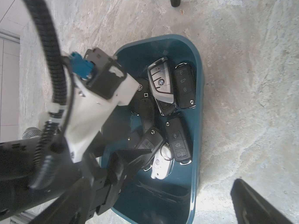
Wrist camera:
distance from fingertips to the white fob @ (161, 161) - 16 centimetres.
